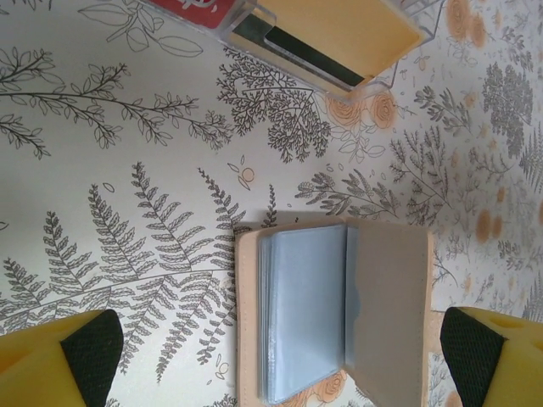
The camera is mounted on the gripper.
Depth to the tan card holder near x=386, y=319, please.
1. 4.0 in 2. 7.1 in
2
Depth to point x=274, y=384, please.
1. 4.6 in 2. 7.1 in
2
Depth to point x=52, y=113, please.
1. 2.6 in 2. 4.8 in
2
Depth to point x=105, y=344, please.
1. 7.0 in 2. 3.4 in
2
Depth to point x=517, y=149, please.
1. 42.8 in 2. 26.3 in 3. 16.2 in 4. 69.7 in
3
Depth to point x=143, y=125, please.
1. 5.6 in 2. 2.7 in
1
how far is the tan card holder near x=386, y=319 from point x=52, y=113 in real life
1. 7.2 in 2. 11.8 in
1
nearer the camera? point x=436, y=386 or point x=286, y=253
1. point x=286, y=253 2. point x=436, y=386
1
